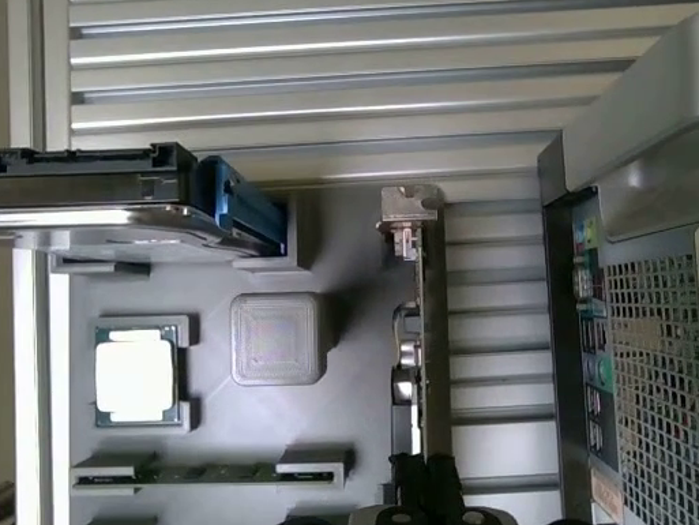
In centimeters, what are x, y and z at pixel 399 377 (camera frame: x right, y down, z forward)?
(2.2, 5.0, 23.3)

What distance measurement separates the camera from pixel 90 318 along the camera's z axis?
311mm

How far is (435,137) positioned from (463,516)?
0.799 ft

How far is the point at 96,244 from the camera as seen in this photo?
0.713 feet

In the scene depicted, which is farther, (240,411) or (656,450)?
(240,411)

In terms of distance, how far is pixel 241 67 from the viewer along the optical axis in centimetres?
32.7

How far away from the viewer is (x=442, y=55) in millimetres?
316

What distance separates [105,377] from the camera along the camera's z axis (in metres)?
0.299

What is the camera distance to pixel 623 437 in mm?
235

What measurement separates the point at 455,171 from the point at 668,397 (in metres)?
0.168

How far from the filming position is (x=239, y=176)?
201 mm

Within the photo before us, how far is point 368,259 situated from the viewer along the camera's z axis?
1.010 ft

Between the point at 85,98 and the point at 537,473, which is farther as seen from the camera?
the point at 85,98

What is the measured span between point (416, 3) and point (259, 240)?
0.594 feet

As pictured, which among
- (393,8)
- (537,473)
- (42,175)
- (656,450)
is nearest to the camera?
(42,175)

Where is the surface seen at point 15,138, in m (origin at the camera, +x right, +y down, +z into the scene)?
(-0.202, -0.075, 0.336)

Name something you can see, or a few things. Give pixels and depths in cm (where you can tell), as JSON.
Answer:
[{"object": "square processor chip", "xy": [132, 378], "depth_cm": 29.8}, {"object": "gpu", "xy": [425, 347]}, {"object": "memory stick", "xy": [207, 473], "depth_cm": 29.4}]

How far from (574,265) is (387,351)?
0.370 feet
